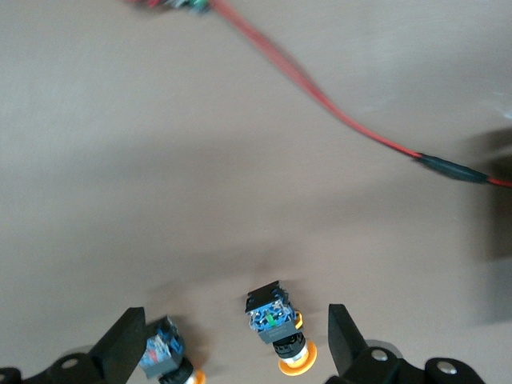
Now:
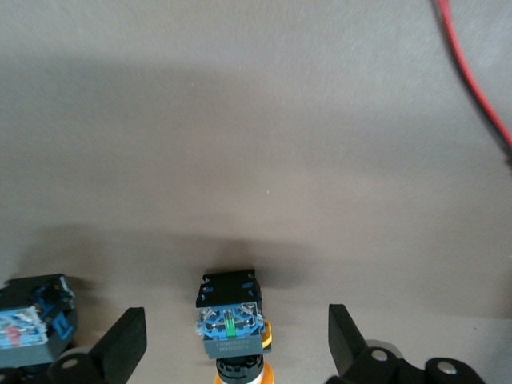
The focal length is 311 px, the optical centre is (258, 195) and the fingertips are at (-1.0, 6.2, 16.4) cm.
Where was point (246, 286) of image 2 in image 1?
[273, 291]
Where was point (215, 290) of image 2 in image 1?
[255, 299]
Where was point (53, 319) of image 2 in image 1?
[170, 342]
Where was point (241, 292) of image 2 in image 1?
[270, 296]
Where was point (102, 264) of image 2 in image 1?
[187, 303]
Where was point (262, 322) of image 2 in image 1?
[289, 311]
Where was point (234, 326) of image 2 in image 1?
[273, 319]
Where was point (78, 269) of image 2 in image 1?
[175, 309]
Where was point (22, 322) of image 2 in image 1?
[155, 346]
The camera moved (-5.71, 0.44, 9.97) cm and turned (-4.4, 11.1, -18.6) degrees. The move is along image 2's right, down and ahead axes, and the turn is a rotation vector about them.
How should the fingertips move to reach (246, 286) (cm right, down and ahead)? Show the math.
Same point in image 1: (273, 291)
Lens distortion: small
Without the rotation = (273, 291) rotated by (4.4, -11.1, 18.6) degrees = (186, 257)
Shift in x = 186 - 246 = -60 px
Pixels from centre = 186 - 258 = -72 px
Depth = (focal length * move right - pixels from centre * move ahead) / shift = (311 * (-5.71) - (-72) * 9.97) / (-60) = (-1775.81 - (-717.84)) / (-60) = -1057.97 / (-60) = 17.6 cm
Right of the camera = (x - centre x) * depth / focal length = (246 - 258) * 17.6 / 311 = -0.7 cm
Down from the camera = (y - centre y) * depth / focal length = (286 - 195) * 17.6 / 311 = 5.1 cm
Offset = (right, down, depth) - fingertips = (-0.7, 5.1, 17.6) - (-1.0, 6.2, 16.4) = (0.3, -1.1, 1.2) cm
Between the fingers? maybe
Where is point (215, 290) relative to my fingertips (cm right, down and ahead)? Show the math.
Same point in image 1: (255, 299)
Lens distortion: small
Without the rotation = (255, 299) rotated by (4.4, -11.1, 18.6) degrees = (166, 260)
Shift in x = 166 - 215 = -49 px
Pixels from centre = 166 - 258 = -92 px
Depth = (focal length * move right - pixels from centre * move ahead) / shift = (311 * (-5.71) - (-92) * 9.97) / (-49) = (-1775.81 - (-917.24)) / (-49) = -858.57 / (-49) = 17.5 cm
Right of the camera = (x - centre x) * depth / focal length = (215 - 258) * 17.5 / 311 = -2.4 cm
Down from the camera = (y - centre y) * depth / focal length = (290 - 195) * 17.5 / 311 = 5.3 cm
Offset = (right, down, depth) - fingertips = (-2.4, 5.3, 17.5) - (-1.0, 6.2, 16.4) = (-1.4, -0.9, 1.1) cm
Between the fingers? maybe
